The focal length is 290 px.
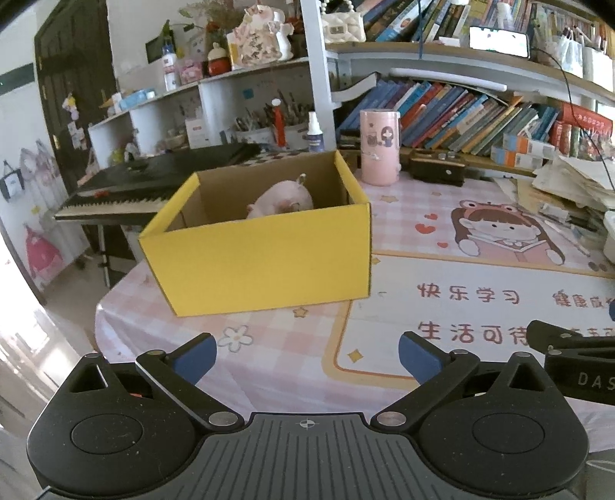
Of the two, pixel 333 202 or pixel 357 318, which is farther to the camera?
pixel 333 202

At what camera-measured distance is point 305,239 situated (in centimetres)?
27.0

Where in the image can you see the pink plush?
(283, 200)

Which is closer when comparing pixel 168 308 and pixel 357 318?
pixel 357 318

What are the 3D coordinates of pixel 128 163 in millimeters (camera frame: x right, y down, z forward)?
(-760, -426, 977)

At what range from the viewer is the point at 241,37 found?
562 mm

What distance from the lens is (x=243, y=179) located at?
43.8 centimetres

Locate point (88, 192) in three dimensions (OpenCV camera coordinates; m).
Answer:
(-0.899, -0.297, 0.885)

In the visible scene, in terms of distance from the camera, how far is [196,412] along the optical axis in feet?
0.200

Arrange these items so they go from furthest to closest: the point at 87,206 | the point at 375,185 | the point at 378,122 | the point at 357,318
1. the point at 87,206
2. the point at 375,185
3. the point at 378,122
4. the point at 357,318

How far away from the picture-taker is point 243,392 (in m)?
0.290

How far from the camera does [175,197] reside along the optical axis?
0.347 meters

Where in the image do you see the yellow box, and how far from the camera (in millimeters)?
(261,261), 284 millimeters

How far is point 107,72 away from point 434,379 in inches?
72.54

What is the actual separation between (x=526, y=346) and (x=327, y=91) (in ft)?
2.162

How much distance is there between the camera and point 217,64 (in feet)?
2.212

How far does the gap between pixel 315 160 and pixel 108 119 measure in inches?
44.45

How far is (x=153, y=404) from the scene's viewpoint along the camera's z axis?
60mm

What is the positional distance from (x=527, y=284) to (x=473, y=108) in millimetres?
519
